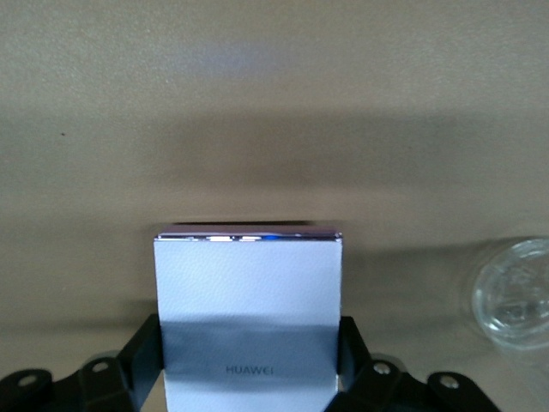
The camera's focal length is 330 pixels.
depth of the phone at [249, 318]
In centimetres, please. 13.1
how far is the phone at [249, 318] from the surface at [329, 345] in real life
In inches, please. 1.4
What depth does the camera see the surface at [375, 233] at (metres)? 0.154
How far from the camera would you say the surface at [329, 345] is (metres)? 0.133
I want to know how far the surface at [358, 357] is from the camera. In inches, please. 4.6
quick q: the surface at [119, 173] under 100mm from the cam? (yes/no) No
